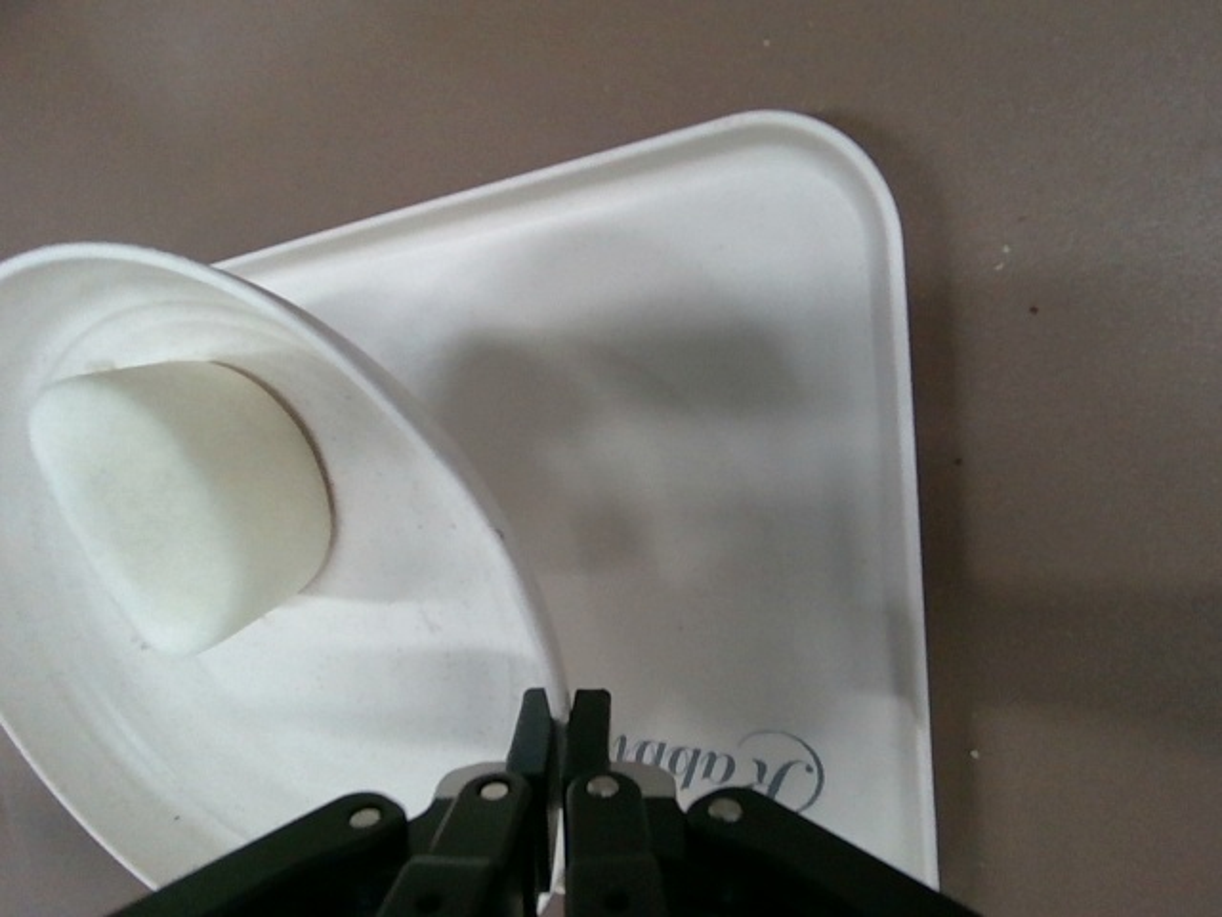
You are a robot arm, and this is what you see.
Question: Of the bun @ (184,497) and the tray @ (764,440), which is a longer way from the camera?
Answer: tray

